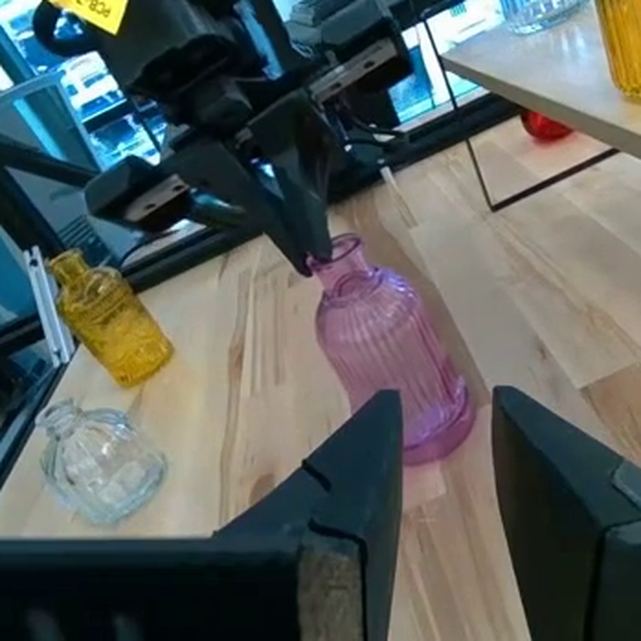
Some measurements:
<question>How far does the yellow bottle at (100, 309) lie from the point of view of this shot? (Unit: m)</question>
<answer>It's roughly 0.528 metres from the lens.</answer>
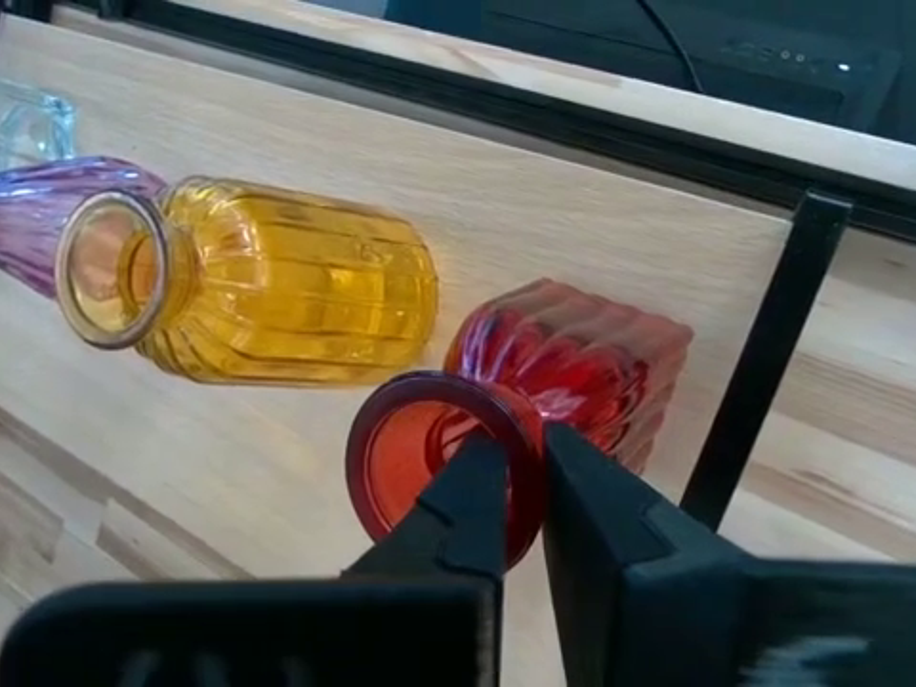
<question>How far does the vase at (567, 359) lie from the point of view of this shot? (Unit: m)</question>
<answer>It's roughly 0.133 metres from the lens.</answer>
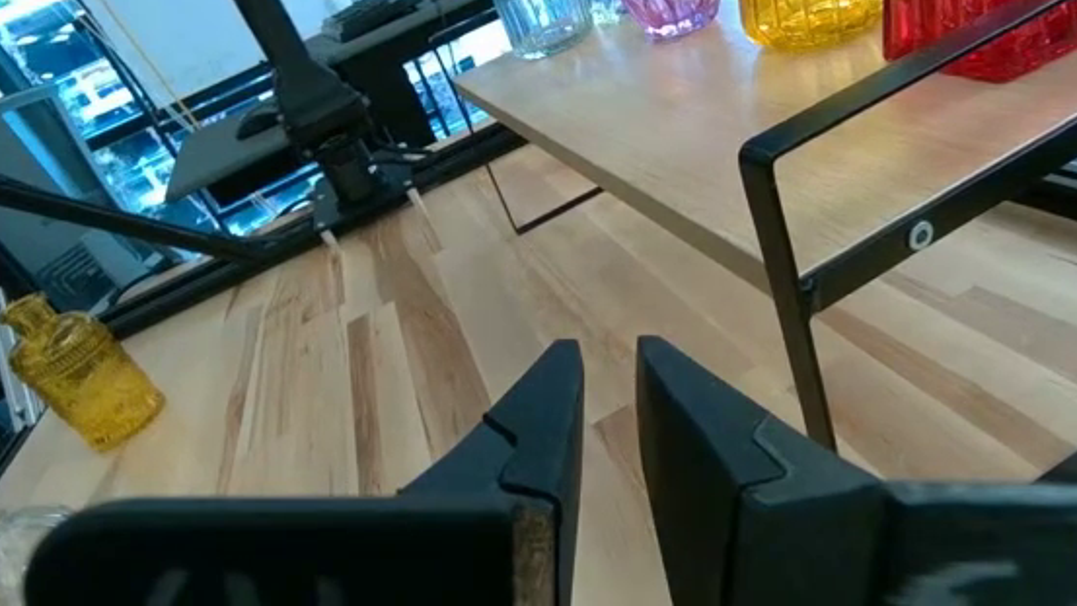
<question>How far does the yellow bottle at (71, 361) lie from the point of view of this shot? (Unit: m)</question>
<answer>It's roughly 0.477 metres from the lens.</answer>
